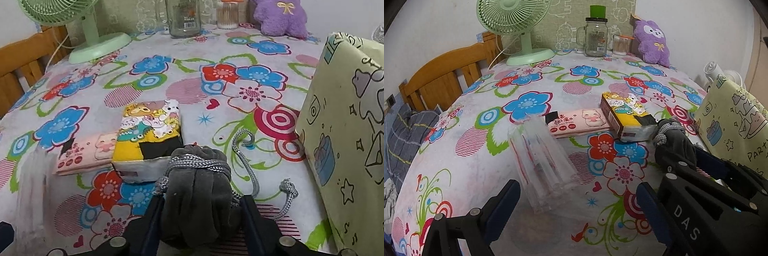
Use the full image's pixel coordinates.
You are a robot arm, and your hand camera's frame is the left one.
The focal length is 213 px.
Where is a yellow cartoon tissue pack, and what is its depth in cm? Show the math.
Position in the image: (148, 136)
Endpoints: (115, 144), (181, 138)
Size in the image = sqrt((181 - 115)^2 + (144 - 138)^2) = 66 px
Real size: about 4.9 cm
Depth = focal length * real size / size in the image = 213 * 4.9 / 66 = 15.8 cm
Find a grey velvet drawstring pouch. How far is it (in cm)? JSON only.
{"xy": [199, 180], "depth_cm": 10.9}
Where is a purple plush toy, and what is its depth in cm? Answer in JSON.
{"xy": [276, 4], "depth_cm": 38.1}
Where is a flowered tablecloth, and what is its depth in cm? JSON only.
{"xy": [238, 77], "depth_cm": 26.6}
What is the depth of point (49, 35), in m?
0.452
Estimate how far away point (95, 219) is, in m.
0.134
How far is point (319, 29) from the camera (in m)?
0.525
